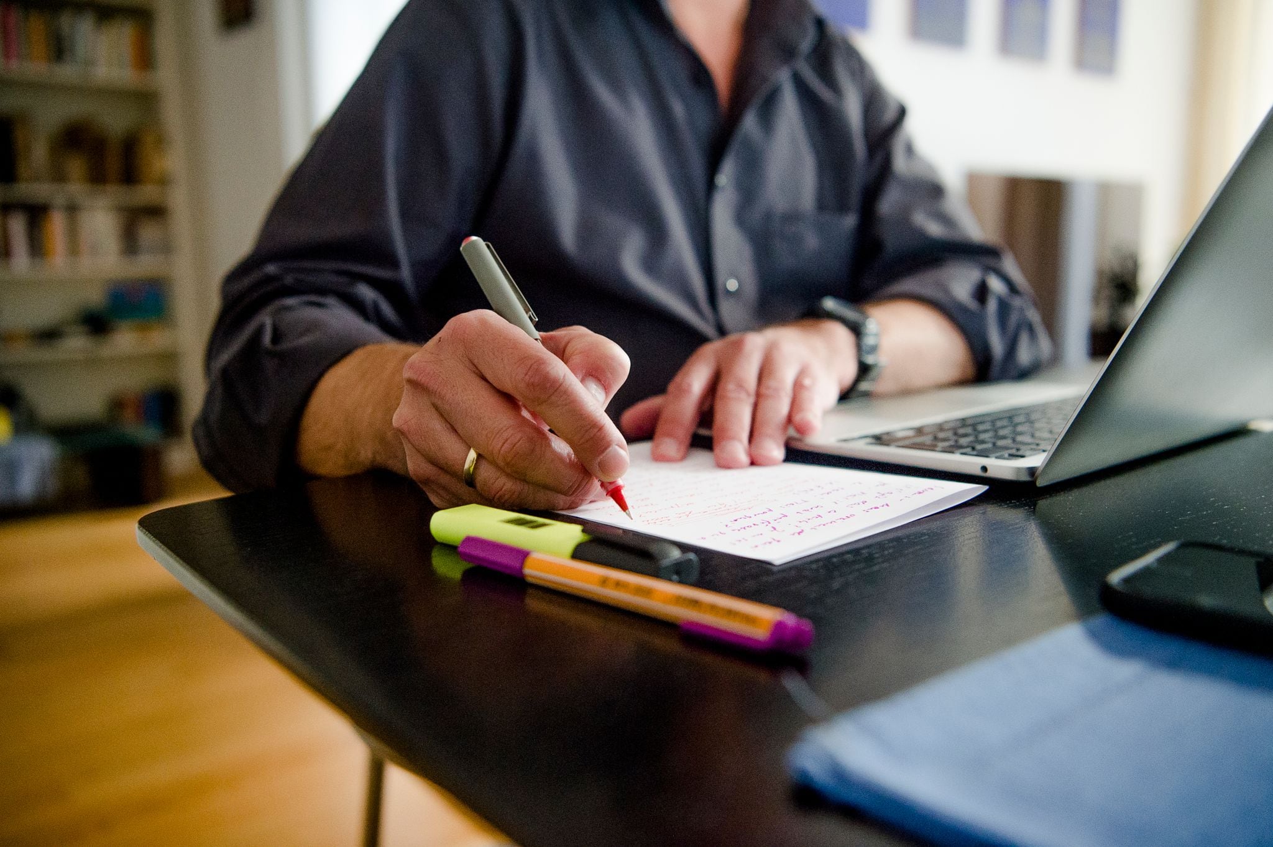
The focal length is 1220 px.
Input: How wide must the gripper open to fit around the purple pen cap at (774, 642)? Roughly is fine.
Output: 1 centimeter
Input: Which has the larger depth value, the silver pen at (516, 317) or the purple pen cap at (774, 642)?
Output: The silver pen
Input: Can you tell how far the wristwatch is from the camera? Roughly is fine.
Output: 71 centimeters
Input: Could you tell me how far apart the silver pen at (516, 317) and the wristwatch at (863, 337) really are? Roughly is fine.
Output: 28 centimeters
